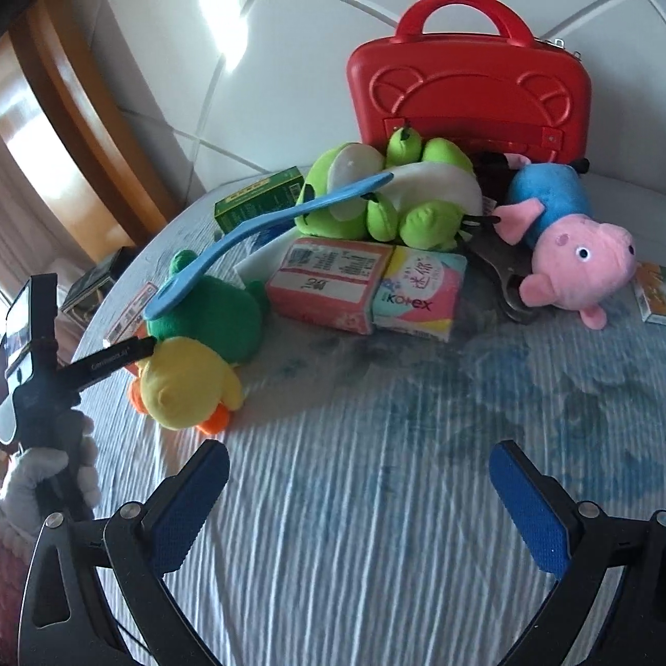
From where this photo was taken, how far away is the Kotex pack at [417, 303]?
26 cm
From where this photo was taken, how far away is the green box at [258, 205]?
42 cm
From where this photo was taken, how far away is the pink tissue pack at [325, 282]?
28 cm
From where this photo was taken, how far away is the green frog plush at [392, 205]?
26 cm
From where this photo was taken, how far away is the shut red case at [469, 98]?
23 cm
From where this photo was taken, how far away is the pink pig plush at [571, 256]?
22 cm
